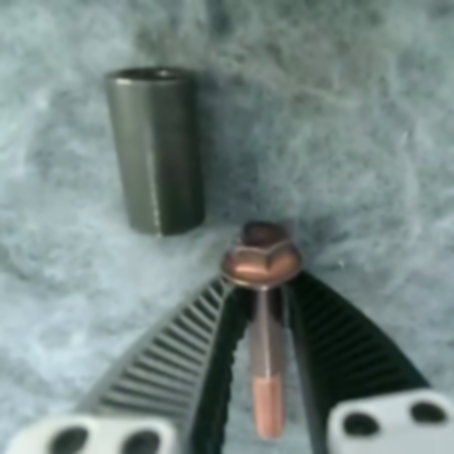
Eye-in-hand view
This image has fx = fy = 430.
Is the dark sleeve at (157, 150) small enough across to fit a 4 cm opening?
Yep.
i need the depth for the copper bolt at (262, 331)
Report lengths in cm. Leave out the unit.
11.6
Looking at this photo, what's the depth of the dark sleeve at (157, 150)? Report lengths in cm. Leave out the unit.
8.5
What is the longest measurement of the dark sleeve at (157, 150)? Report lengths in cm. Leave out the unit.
3.4
